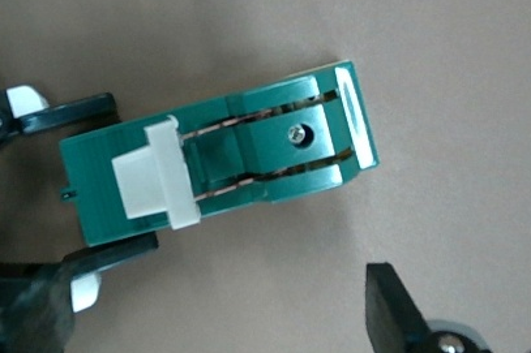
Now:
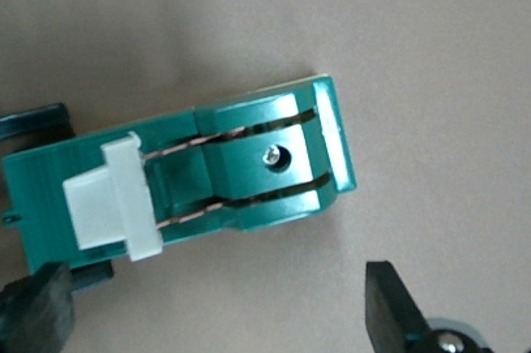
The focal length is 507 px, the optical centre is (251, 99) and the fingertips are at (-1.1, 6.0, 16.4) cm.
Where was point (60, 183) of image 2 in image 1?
[109, 161]
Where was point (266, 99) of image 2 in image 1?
[291, 82]
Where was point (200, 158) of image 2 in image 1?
[232, 137]
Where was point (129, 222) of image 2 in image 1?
[170, 195]
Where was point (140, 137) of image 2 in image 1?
[178, 119]
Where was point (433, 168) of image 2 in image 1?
[456, 147]
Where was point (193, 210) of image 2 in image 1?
[227, 184]
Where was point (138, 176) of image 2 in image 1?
[177, 154]
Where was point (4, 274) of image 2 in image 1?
[64, 244]
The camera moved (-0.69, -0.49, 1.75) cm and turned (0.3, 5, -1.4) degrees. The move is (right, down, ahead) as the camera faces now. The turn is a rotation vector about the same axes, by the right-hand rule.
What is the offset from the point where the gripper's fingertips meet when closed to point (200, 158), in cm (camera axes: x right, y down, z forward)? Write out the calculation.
In image 1: (232, 137)
Lens distortion: small
Corrected for the turn = (232, 137) rotated by (-0.3, -5, 1.4) degrees = (186, 139)
Disparity in y = 139 - 158 = -19 px
Pixels from centre = 139 - 99 = 40 px
Depth = (focal length × move down - pixels from centre × move ahead) / disparity = (507 × (-0.49) - 40 × 1.75) / (-19) = (-248.43 - 70) / (-19) = -318.43 / (-19) = 16.8 cm
Right of the camera = (x - centre x) × depth / focal length = (200 - 251) × 16.8 / 507 = -1.7 cm
Down from the camera = (y - centre y) × depth / focal length = (158 - 99) × 16.8 / 507 = 2.0 cm
Offset = (right, down, depth) - fingertips = (-1.7, 2.0, 16.8) - (-1.1, 6.0, 16.4) = (-0.6, -4.0, 0.4) cm
Would closing now pinch that exact spot? no
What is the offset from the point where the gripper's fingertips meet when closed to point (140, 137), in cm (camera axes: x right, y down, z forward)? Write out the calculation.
In image 1: (178, 119)
Lens distortion: small
Corrected for the turn = (178, 119) rotated by (-0.3, -5, 1.4) degrees = (132, 120)
Disparity in y = 120 - 137 = -17 px
Pixels from centre = 120 - 99 = 21 px
Depth = (focal length × move down - pixels from centre × move ahead) / disparity = (507 × (-0.49) - 21 × 1.75) / (-17) = (-248.43 - 36.75) / (-17) = -285.18 / (-17) = 16.8 cm
Right of the camera = (x - centre x) × depth / focal length = (140 - 251) × 16.8 / 507 = -3.7 cm
Down from the camera = (y - centre y) × depth / focal length = (137 - 99) × 16.8 / 507 = 1.3 cm
Offset = (right, down, depth) - fingertips = (-3.7, 1.3, 16.8) - (-1.1, 6.0, 16.4) = (-2.6, -4.7, 0.4) cm
Would closing now pinch that exact spot? no
